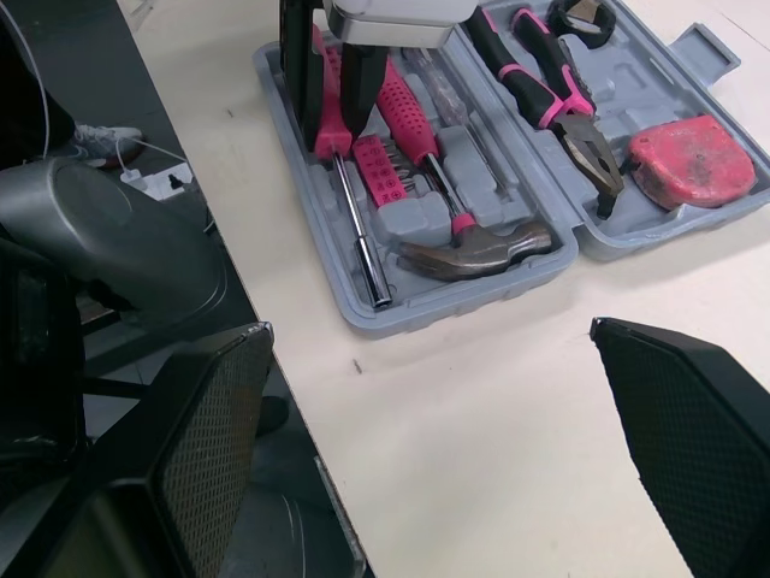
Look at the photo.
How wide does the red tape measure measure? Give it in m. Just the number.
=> 0.062
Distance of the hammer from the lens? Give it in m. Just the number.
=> 0.229
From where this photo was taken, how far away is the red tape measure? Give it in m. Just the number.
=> 0.249
